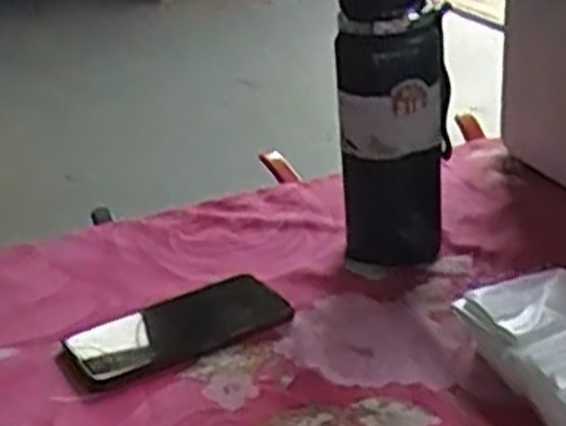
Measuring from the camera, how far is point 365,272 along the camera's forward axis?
2.455 feet

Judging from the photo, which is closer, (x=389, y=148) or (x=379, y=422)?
(x=379, y=422)

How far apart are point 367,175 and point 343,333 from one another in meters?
0.128

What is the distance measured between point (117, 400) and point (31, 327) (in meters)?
0.110

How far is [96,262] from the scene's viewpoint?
777 millimetres

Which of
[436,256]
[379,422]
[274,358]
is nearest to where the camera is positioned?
[379,422]

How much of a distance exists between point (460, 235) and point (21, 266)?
14.10 inches

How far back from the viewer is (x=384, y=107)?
0.697 meters

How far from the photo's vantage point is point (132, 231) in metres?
0.819

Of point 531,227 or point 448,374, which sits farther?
point 531,227

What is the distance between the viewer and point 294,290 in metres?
0.735

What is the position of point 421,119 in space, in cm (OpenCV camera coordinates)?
(10.0, -6.7, 70.2)

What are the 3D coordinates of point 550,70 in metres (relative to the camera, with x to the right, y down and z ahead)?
(0.230, -0.123, 0.848)

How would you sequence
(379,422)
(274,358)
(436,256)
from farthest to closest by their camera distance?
(436,256), (274,358), (379,422)

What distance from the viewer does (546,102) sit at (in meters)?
0.863

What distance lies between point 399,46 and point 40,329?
0.328 m

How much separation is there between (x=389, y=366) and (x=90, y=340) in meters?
1.004

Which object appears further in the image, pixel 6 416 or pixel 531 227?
pixel 531 227

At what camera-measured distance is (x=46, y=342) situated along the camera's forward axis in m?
0.678

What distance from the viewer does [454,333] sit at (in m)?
0.662

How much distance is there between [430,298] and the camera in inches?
27.75

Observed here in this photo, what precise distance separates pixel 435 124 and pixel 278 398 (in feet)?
0.786

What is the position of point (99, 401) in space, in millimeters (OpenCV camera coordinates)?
(-121, 124, 624)
